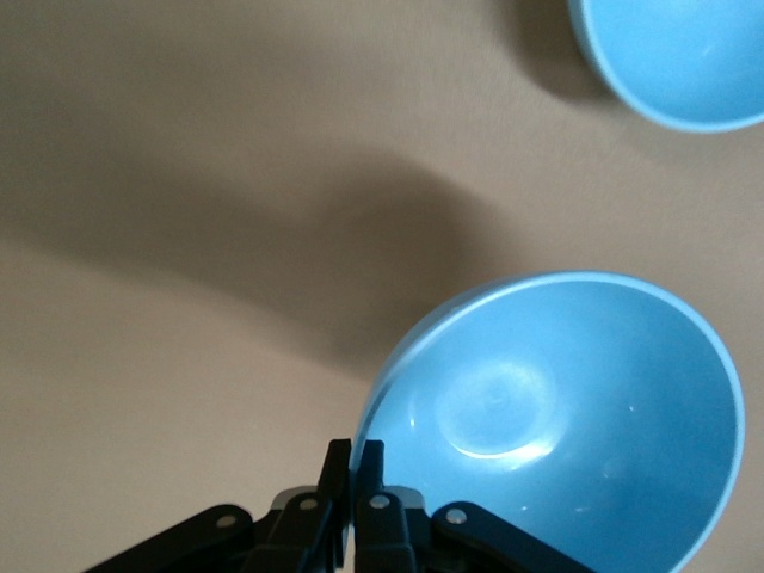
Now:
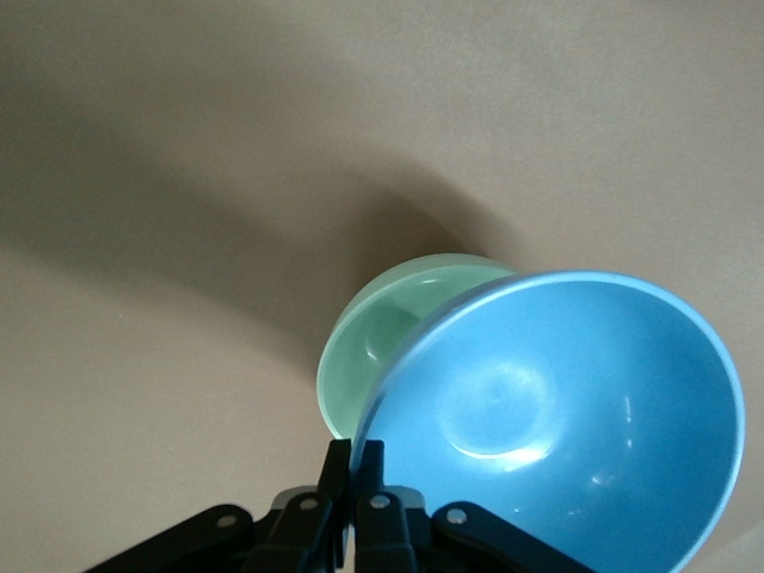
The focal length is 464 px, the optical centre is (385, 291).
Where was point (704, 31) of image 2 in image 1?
[717, 180]
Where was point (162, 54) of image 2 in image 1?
[286, 249]
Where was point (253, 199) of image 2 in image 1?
[355, 338]
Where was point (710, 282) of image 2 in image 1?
[742, 358]
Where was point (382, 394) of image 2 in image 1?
moved
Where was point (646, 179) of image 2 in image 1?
[677, 289]
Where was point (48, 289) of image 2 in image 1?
[197, 414]
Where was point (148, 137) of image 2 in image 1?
[275, 305]
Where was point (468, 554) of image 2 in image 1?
on the gripper
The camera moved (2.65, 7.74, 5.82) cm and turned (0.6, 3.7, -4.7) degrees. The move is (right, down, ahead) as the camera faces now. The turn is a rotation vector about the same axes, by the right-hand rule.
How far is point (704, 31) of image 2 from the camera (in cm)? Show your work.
Same point in image 1: (717, 180)
Lens distortion: small
Without the rotation = (717, 180) rotated by (-0.6, -3.7, 4.7) degrees = (680, 215)
Disparity in y = 215 − 31 = 184 px
Pixels from centre = 215 − 291 = -76 px
Depth = (focal length × move down − pixels from centre × move ahead) ÷ disparity = (464 × 7.74 − (-76) × 5.82) ÷ 184 = (3591.36 − (-442.32)) ÷ 184 = 4033.68 ÷ 184 = 21.9 cm
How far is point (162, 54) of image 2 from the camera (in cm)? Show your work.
Same point in image 1: (286, 249)
Lens distortion: small
Without the rotation = (286, 249) rotated by (-0.6, -3.7, 4.7) degrees = (258, 244)
Disparity in y = 244 − 54 = 190 px
Pixels from centre = 244 − 291 = -47 px
Depth = (focal length × move down − pixels from centre × move ahead) ÷ disparity = (464 × 7.74 − (-47) × 5.82) ÷ 190 = (3591.36 − (-273.54)) ÷ 190 = 3864.9 ÷ 190 = 20.3 cm
